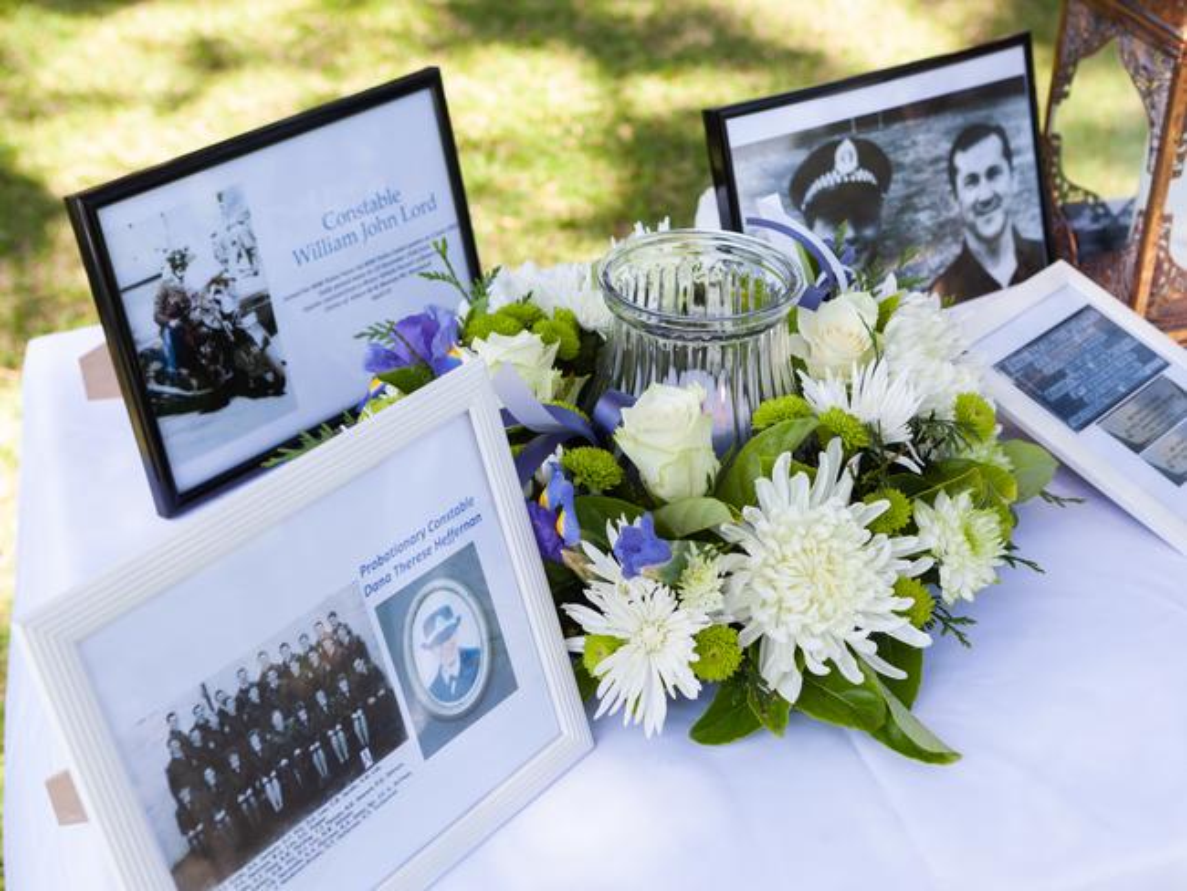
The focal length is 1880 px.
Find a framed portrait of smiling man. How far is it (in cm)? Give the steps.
Pixel: (899, 167)
Edge pixels: (709, 152), (1038, 178)
Size in pixels = √((1038 - 709)² + (178 - 152)²) = 330 px
Actual size ≈ 26.7 cm
Depth = focal length · actual size / size in pixels = 1880 · 26.7 / 330 = 152.1 cm
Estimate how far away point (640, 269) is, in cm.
121.5
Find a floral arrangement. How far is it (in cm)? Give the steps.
Pixel: (749, 519)
Edge pixels: (371, 371), (990, 585)
Size in pixels = √((990 - 371)² + (585 - 371)²) = 655 px
Actual size ≈ 39.4 cm
Depth = focal length · actual size / size in pixels = 1880 · 39.4 / 655 = 113.1 cm
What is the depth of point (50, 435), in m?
1.400
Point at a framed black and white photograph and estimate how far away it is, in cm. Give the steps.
Pixel: (271, 274)
Edge pixels: (132, 420), (442, 88)
Size in pixels = √((442 - 132)² + (420 - 88)²) = 454 px
Actual size ≈ 32.1 cm
Depth = focal length · actual size / size in pixels = 1880 · 32.1 / 454 = 132.9 cm
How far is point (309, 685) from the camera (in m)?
1.014
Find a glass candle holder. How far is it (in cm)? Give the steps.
Pixel: (700, 322)
Edge pixels: (598, 274), (789, 362)
Size in pixels = √((789 - 598)² + (362 - 274)²) = 210 px
Actual size ≈ 13.2 cm
Depth = focal length · actual size / size in pixels = 1880 · 13.2 / 210 = 118.2 cm
